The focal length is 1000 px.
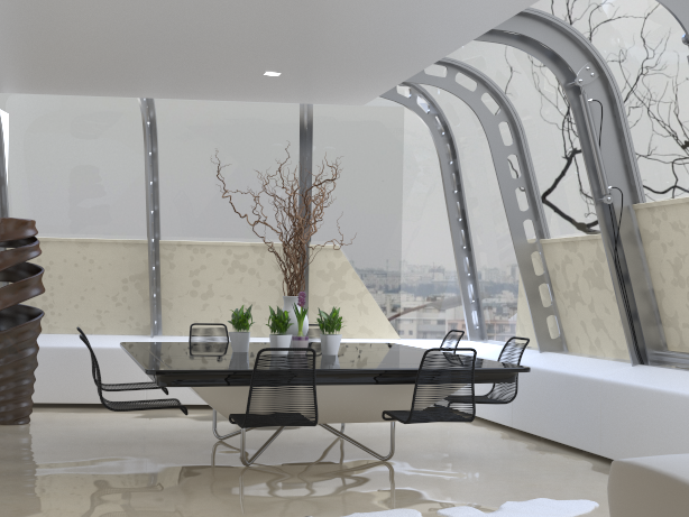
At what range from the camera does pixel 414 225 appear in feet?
34.4

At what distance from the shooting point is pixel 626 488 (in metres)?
2.34

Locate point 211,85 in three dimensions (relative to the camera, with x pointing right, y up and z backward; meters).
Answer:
(-1.08, 1.41, -8.30)

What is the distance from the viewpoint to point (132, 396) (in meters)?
10.2

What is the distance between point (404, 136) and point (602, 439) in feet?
13.6

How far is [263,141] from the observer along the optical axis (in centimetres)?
1024

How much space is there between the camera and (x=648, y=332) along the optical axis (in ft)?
23.8

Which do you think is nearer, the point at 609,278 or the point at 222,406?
the point at 222,406

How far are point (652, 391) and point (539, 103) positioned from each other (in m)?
2.79

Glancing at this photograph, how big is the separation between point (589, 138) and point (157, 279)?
5.17m

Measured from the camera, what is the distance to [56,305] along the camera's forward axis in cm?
1056

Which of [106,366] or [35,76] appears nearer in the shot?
[35,76]

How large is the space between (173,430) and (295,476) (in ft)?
7.86

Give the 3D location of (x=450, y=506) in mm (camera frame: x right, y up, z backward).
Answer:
(617, -1443, -5710)

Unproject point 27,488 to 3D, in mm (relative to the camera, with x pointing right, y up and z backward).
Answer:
(-1927, -1404, -6139)

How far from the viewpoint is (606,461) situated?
7.31 m

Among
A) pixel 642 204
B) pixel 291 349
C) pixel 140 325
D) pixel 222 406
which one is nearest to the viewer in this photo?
pixel 291 349

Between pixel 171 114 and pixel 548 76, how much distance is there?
398 centimetres

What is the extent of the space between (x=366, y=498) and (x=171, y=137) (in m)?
5.38

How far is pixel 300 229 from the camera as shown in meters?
7.61

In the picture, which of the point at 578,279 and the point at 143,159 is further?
the point at 143,159

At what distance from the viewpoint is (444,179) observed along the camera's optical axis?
10.1 meters

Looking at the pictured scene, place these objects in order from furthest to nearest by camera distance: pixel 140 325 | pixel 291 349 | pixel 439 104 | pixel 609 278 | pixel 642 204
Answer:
pixel 140 325 → pixel 439 104 → pixel 609 278 → pixel 642 204 → pixel 291 349
